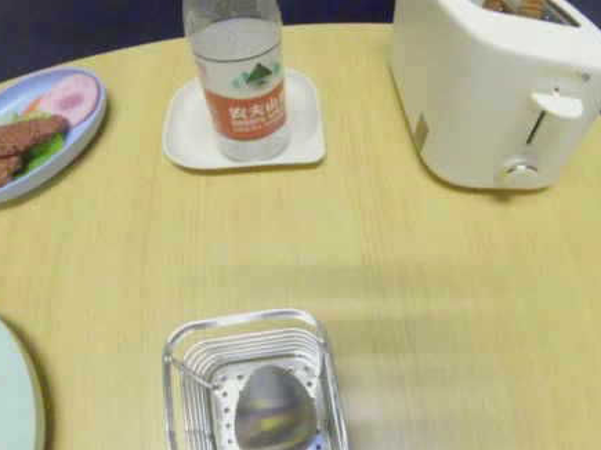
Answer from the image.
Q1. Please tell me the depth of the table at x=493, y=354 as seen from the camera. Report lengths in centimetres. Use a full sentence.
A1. The camera is separated from the table at x=493, y=354 by 27.6 cm.

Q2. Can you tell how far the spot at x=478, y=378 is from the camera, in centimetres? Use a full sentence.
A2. The spot at x=478, y=378 appears at a camera distance of 26.6 cm.

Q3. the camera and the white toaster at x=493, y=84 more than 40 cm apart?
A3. nope

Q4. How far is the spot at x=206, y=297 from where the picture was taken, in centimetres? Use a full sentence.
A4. From the lens, the spot at x=206, y=297 is about 30.7 cm away.

